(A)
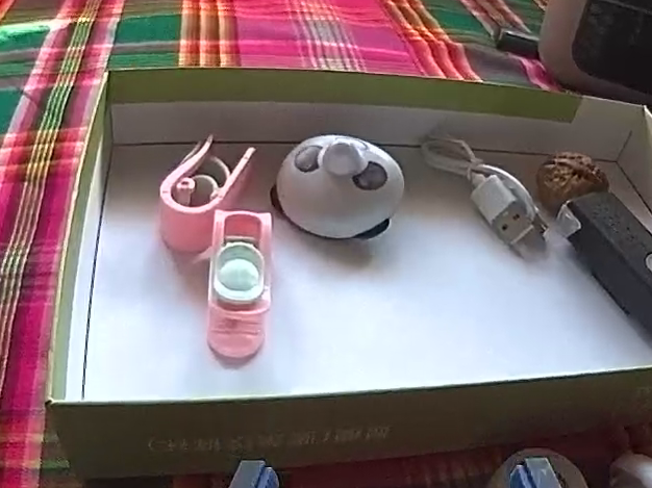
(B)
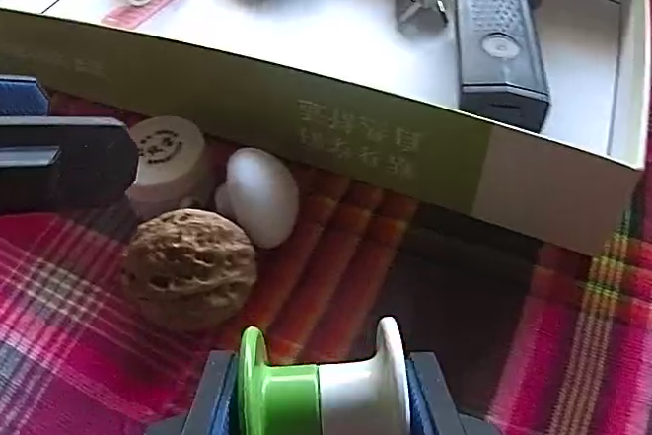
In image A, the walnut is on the right.
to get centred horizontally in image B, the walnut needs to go right.
